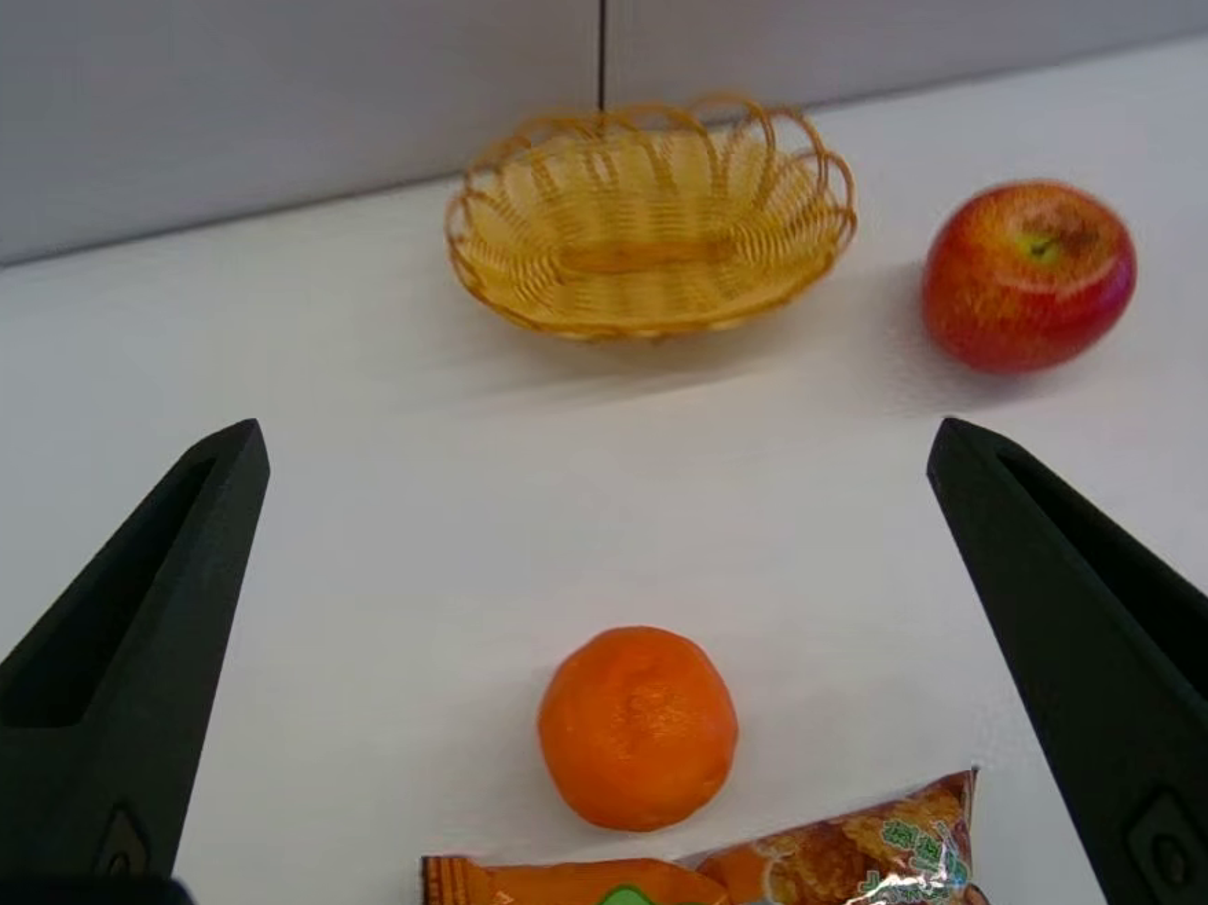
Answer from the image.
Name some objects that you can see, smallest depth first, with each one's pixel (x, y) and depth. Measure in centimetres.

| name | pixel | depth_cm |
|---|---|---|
| orange fruit | [637, 726] | 30.8 |
| red apple | [1024, 275] | 36.4 |
| yellow wicker basket | [645, 222] | 43.4 |

